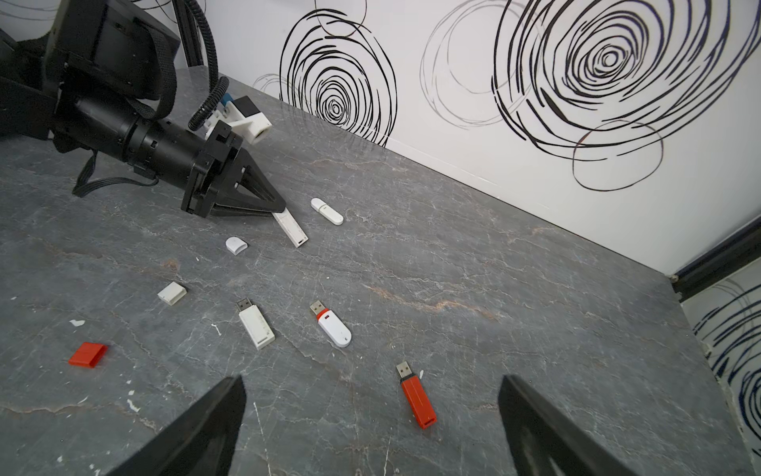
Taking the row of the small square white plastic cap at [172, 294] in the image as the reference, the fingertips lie below it.
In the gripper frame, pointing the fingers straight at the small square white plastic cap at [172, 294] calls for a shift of 20.2 centimeters to the left and 7.9 centimeters down.
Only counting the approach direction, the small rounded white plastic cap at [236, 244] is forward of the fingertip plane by 22.1 centimeters.
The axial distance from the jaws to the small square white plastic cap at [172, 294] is 15.0 centimeters.
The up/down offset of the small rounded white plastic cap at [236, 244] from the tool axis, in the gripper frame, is 6.5 centimeters down.
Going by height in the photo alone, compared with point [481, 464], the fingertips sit higher.
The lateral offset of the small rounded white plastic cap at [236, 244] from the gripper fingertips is 16.8 centimeters to the left.
